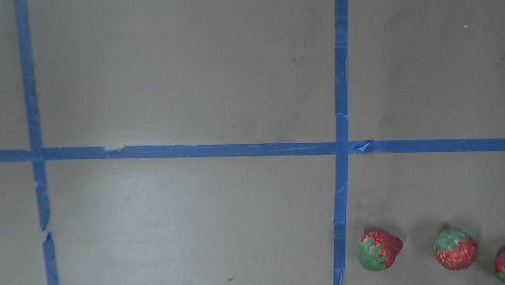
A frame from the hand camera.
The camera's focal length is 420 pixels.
Operator: Tell me if one of the berries is wider than 5.7 cm.
1: No 2: Yes
Robot: 1
Operator: camera to the berries distance pls
1: 32 cm 2: 69 cm 3: 150 cm
Robot: 1
